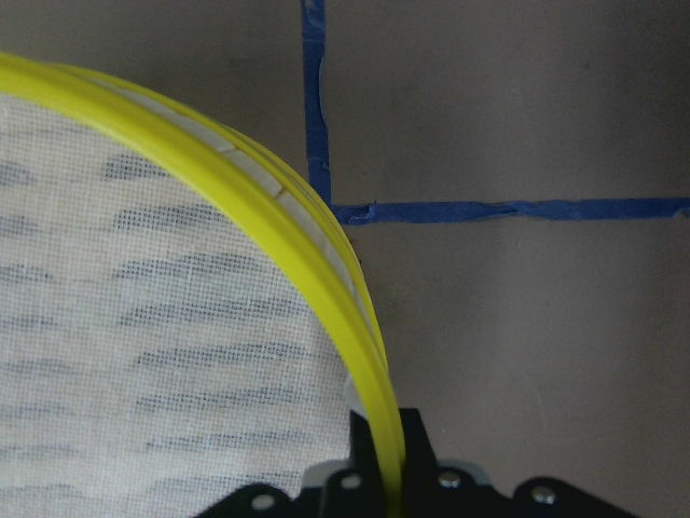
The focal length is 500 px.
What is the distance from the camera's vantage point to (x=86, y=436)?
15.3 centimetres

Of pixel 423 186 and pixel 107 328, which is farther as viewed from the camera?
pixel 423 186

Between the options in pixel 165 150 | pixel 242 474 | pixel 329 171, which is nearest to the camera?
pixel 165 150

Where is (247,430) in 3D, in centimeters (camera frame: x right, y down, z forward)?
(-3.1, 5.2, 15.4)

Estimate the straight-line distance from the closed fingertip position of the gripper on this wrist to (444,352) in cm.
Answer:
10.1

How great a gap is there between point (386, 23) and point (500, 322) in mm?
151

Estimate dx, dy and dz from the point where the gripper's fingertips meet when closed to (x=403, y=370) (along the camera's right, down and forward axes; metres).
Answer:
(0.017, -0.001, 0.094)

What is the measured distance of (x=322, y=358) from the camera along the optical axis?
0.146 meters

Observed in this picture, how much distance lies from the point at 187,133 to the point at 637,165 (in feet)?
0.720

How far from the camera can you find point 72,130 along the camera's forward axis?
0.427ft

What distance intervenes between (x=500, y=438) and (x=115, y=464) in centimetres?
19.1

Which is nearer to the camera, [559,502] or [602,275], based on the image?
[559,502]

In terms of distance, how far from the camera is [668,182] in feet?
0.794

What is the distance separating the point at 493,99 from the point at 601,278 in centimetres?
10.4

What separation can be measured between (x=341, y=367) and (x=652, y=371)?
0.201 metres

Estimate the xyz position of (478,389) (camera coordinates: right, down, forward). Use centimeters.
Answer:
(6.7, 6.7, 25.9)

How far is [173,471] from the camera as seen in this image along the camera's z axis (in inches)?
6.12

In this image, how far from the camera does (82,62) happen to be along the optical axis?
0.712 feet

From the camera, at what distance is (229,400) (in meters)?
0.152

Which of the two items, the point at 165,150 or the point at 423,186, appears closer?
the point at 165,150

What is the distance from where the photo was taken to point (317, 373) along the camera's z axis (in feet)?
0.485

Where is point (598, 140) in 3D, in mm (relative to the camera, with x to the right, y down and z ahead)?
(118, -56, 236)

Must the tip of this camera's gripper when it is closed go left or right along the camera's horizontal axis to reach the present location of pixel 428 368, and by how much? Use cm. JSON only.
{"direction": "right", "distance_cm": 2.9}

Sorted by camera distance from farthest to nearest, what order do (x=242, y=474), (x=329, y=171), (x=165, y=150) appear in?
(x=329, y=171), (x=242, y=474), (x=165, y=150)

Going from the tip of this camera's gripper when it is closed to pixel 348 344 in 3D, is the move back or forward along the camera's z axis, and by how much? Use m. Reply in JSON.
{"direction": "back", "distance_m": 0.047}

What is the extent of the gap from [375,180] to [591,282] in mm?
120

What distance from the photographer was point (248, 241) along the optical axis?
0.139 m
